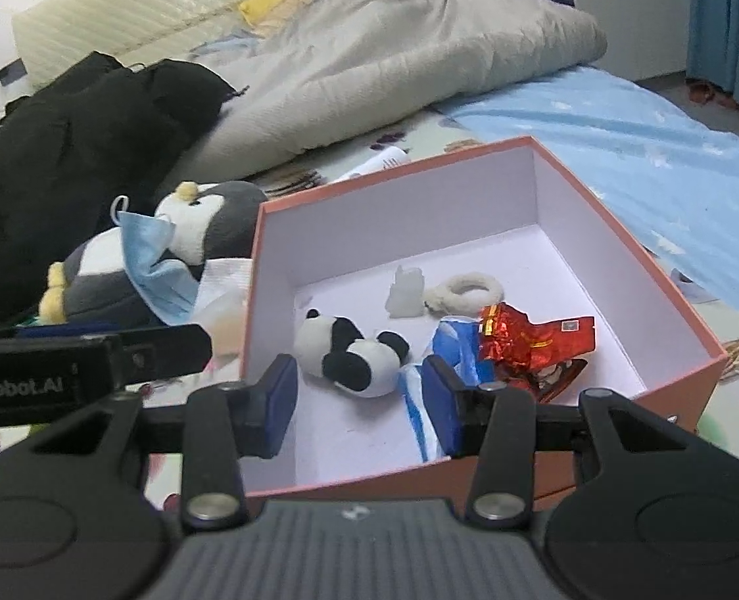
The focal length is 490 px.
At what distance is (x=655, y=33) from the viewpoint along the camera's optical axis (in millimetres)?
1664

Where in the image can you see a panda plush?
[350, 353]

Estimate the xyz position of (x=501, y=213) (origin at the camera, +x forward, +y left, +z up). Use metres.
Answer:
(0.539, -0.151, 0.097)

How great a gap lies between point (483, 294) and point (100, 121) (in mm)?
605

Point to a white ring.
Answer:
[465, 294]

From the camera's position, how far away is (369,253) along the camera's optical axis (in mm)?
555

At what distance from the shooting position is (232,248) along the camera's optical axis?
0.561 m

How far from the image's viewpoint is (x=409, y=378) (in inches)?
16.06

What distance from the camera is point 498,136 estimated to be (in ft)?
2.371

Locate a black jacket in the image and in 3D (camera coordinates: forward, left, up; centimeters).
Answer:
(54, 172), at (64.3, 50.3, 19.2)

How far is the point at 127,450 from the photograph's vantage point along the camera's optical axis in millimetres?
70

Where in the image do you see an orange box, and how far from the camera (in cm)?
[396, 172], 49.8 cm

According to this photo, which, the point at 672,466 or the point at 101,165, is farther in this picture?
the point at 101,165

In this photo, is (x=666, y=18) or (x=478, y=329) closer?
(x=478, y=329)

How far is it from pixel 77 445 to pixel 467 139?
743mm

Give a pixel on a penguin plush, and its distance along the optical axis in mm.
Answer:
[192, 238], 545 mm

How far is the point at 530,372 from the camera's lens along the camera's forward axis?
375mm

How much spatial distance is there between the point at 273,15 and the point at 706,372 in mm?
1498

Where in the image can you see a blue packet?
(449, 349)

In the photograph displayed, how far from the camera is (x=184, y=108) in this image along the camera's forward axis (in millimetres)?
649

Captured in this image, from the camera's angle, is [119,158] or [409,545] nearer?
[409,545]

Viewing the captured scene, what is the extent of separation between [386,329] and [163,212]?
0.313m

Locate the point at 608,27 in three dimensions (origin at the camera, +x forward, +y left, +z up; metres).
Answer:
(1.609, -1.003, 1.096)
